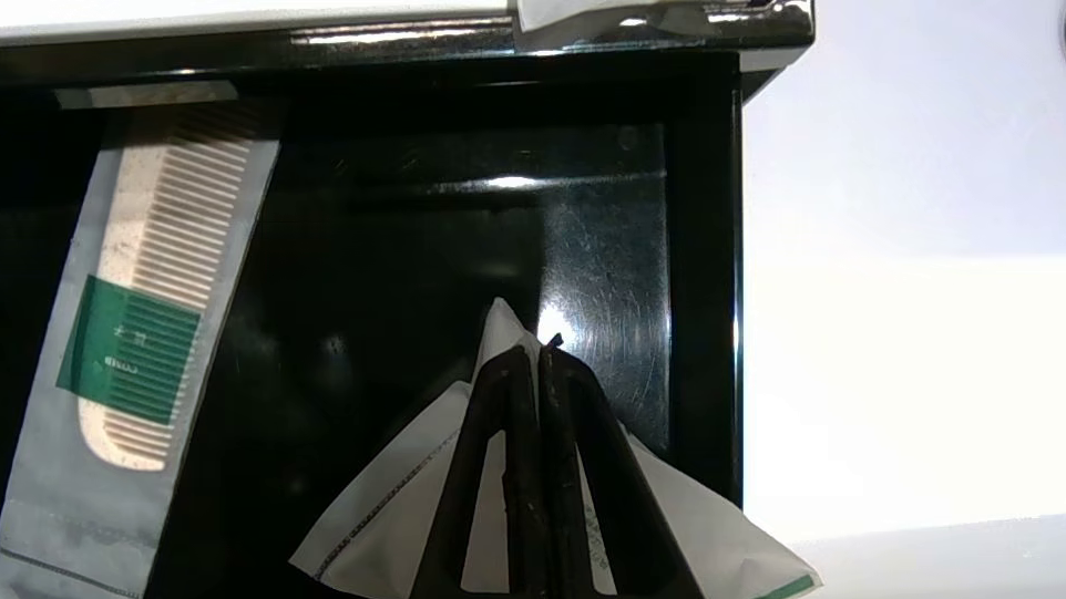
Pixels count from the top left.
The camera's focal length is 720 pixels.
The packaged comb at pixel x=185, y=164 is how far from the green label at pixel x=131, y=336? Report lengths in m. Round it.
0.04 meters.
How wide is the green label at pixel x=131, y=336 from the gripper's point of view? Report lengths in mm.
28 millimeters.
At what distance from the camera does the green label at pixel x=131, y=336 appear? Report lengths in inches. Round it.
7 inches.
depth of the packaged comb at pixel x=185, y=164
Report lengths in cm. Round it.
16 centimeters.
